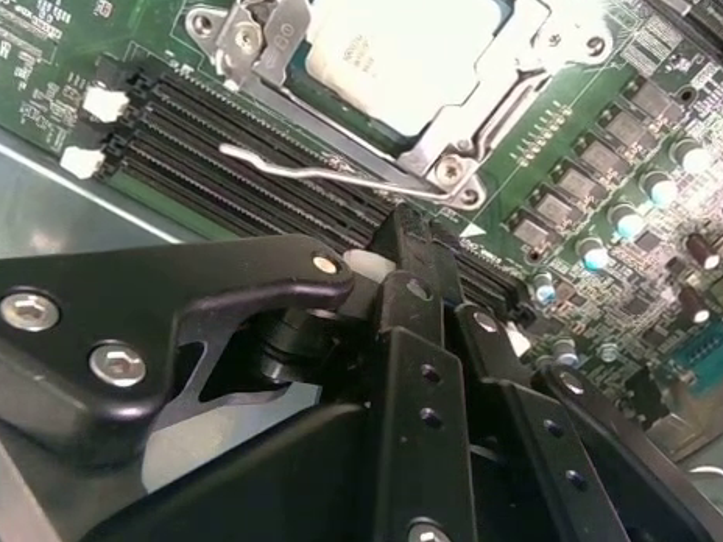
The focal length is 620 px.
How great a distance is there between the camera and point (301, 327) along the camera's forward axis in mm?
106

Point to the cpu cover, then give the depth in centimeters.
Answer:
(535,27), 16.3 centimeters

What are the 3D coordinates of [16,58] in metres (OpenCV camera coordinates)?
(-0.101, -0.062, 0.181)

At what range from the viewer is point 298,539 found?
0.064 meters

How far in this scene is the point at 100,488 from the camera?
0.066 metres

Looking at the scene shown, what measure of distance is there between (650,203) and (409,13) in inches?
3.85

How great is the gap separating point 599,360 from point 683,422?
3.5 cm

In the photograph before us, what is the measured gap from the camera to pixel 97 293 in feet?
0.255

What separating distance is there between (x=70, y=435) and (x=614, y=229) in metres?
0.179

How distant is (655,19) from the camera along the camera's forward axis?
16.6 cm

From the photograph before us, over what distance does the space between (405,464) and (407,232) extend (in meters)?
0.080

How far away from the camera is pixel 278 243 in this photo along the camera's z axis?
10.8 centimetres

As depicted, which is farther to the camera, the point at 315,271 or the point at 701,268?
the point at 701,268

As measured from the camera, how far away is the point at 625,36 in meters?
0.169

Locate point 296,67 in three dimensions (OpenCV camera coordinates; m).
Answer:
(-0.018, -0.057, 0.174)

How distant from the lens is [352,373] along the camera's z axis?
10.5cm

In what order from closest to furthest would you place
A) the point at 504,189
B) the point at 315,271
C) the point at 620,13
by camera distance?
1. the point at 315,271
2. the point at 620,13
3. the point at 504,189

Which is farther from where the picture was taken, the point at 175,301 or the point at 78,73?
the point at 78,73

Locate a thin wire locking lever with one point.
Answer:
[326, 170]
